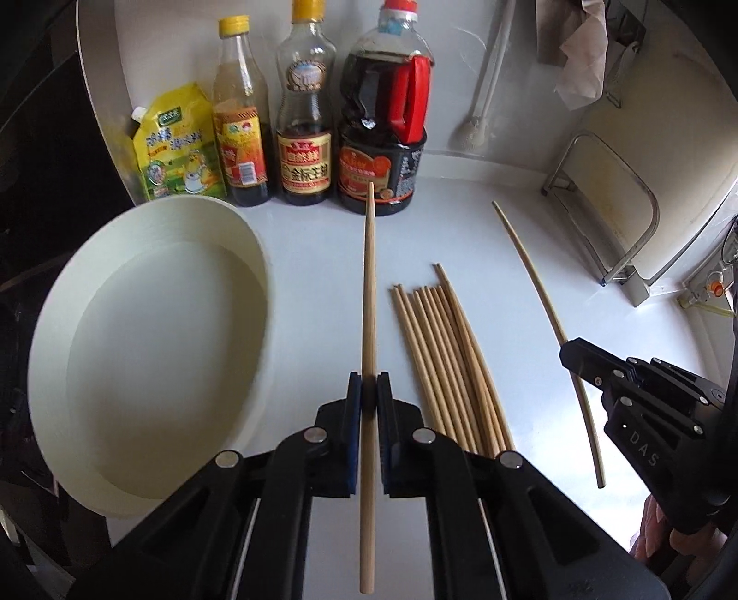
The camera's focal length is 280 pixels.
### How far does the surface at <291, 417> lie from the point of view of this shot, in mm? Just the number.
211

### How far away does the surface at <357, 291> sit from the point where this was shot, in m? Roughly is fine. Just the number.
0.28

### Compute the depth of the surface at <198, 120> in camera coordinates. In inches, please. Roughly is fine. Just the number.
10

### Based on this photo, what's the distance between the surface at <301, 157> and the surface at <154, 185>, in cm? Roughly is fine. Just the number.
23

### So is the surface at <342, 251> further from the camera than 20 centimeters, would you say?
yes

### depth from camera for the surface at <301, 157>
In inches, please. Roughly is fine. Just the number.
11

